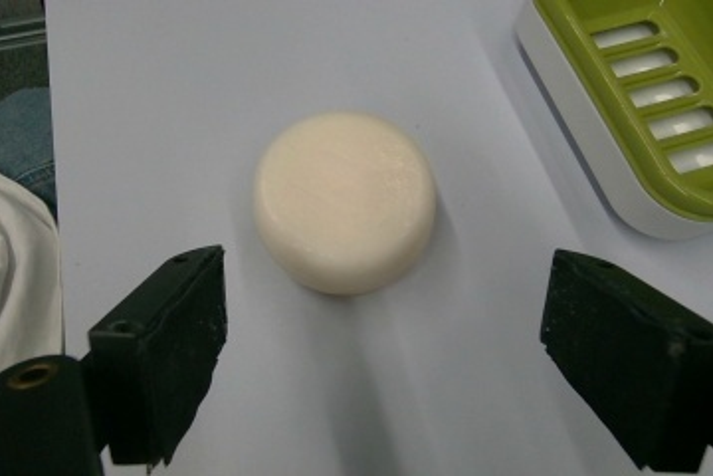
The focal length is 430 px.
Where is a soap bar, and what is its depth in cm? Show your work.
Position in the image: (345, 201)
Opposite edges: (254, 203), (436, 203)
Span in pixels = 436 - 254 = 182 px
Real span ~ 6.2 cm
Depth = focal length * real span / span in pixels = 430 * 6.2 / 182 = 14.6 cm
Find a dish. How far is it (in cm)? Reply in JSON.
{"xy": [654, 110], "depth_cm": 19.0}
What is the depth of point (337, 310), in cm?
16.6
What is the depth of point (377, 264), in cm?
14.0
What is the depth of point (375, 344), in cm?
16.1
